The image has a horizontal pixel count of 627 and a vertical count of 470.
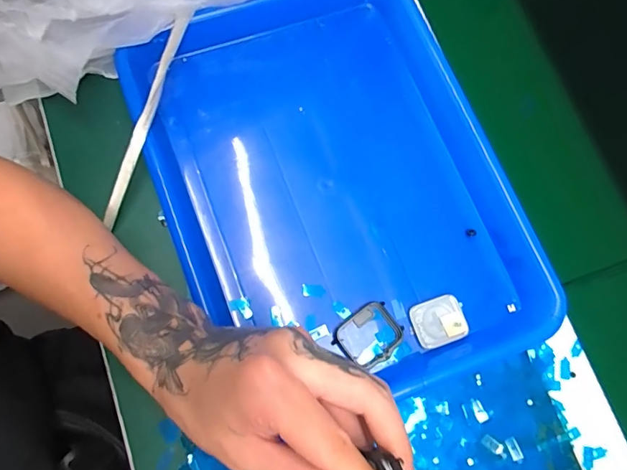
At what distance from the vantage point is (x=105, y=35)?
0.978 ft

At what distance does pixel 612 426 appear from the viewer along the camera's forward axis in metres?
0.33

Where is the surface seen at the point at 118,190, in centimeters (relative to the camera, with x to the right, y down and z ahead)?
(-14.6, -3.3, 30.9)

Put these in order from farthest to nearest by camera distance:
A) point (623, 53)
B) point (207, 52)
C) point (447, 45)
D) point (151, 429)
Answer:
point (623, 53), point (447, 45), point (207, 52), point (151, 429)

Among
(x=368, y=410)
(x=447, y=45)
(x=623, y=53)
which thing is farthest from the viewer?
(x=623, y=53)

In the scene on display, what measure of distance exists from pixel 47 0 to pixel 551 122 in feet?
1.97

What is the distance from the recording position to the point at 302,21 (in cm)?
37.7

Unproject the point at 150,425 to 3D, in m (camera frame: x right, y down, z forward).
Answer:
(-0.116, 0.136, 0.290)

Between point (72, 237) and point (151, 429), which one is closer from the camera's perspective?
point (72, 237)

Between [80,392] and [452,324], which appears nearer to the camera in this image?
[452,324]

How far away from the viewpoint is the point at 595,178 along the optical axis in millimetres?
632

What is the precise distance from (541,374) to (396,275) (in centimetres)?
13.0

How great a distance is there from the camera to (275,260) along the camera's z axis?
320 mm

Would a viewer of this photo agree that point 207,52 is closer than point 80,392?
Yes

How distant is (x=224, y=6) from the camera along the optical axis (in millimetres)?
344

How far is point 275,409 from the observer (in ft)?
0.58

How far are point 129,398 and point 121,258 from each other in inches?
4.25

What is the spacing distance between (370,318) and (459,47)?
1.237 ft

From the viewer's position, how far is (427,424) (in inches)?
12.17

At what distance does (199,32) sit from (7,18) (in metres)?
0.13

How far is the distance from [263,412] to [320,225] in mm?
181

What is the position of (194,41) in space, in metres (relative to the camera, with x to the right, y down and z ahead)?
(-0.100, -0.159, 0.352)

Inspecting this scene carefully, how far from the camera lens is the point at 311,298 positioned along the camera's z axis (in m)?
0.32
